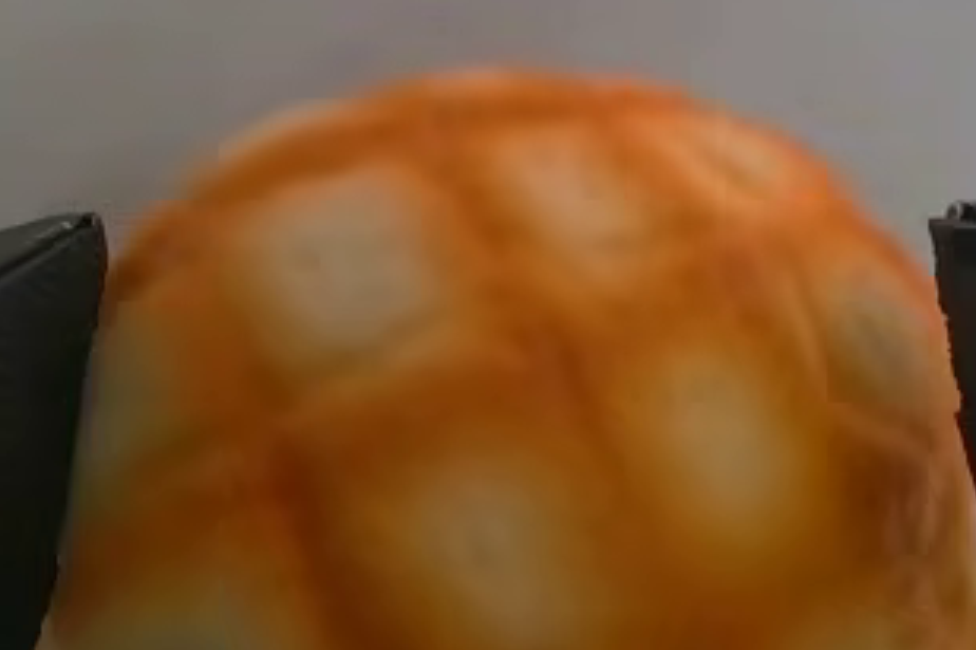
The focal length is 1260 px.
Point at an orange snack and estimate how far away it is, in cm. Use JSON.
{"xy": [521, 467], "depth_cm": 7.9}
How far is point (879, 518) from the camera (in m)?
0.084
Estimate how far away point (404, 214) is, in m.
0.091
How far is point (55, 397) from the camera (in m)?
0.087
